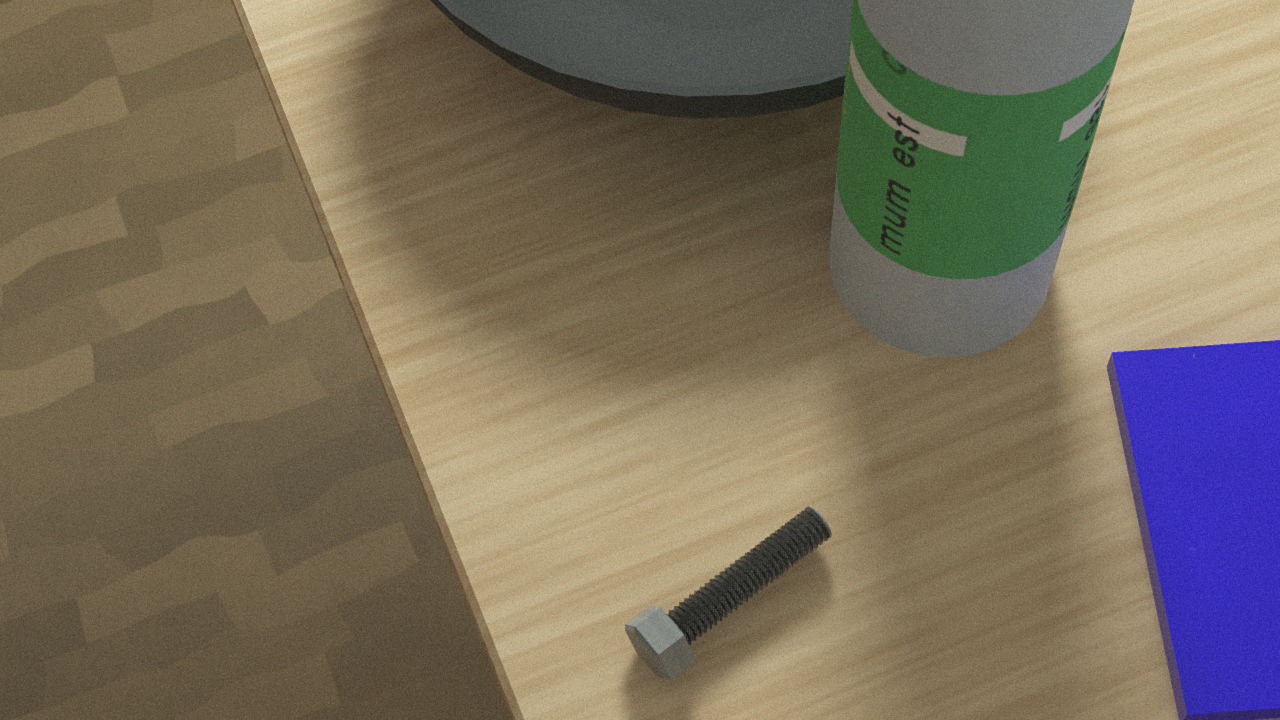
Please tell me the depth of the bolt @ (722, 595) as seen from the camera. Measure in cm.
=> 45.7 cm
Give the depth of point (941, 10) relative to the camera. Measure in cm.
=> 38.1 cm
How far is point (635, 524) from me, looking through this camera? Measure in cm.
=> 48.0 cm
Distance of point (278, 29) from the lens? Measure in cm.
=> 56.0 cm
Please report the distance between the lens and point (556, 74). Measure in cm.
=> 48.8 cm
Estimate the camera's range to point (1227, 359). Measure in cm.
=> 48.7 cm
